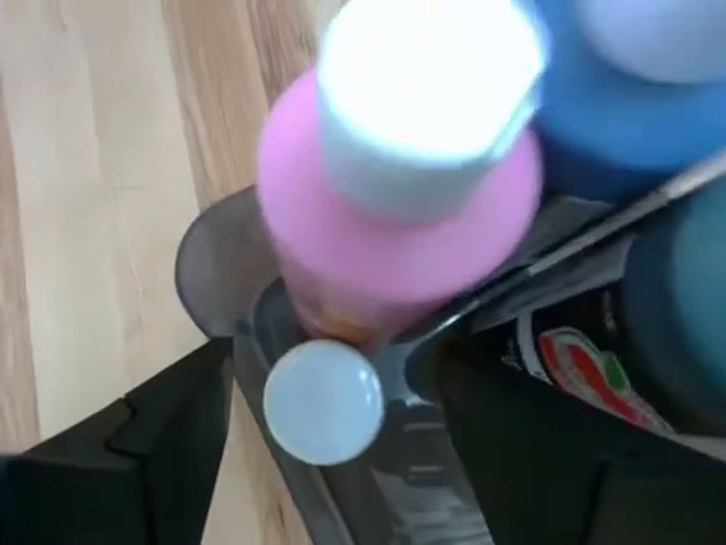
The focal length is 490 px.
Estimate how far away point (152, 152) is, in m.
0.241
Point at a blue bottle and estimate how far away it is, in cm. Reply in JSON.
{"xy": [670, 91], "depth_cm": 7.1}
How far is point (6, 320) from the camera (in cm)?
22.8
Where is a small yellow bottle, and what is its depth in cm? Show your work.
Pixel: (324, 401)
Edge pixels: (324, 341), (324, 465)
Size in the image = 465 - 341 = 124 px
Physical size ~ 2.8 cm
Depth = focal length * physical size / size in the image = 490 * 2.8 / 124 = 11.1 cm
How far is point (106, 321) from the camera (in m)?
0.225
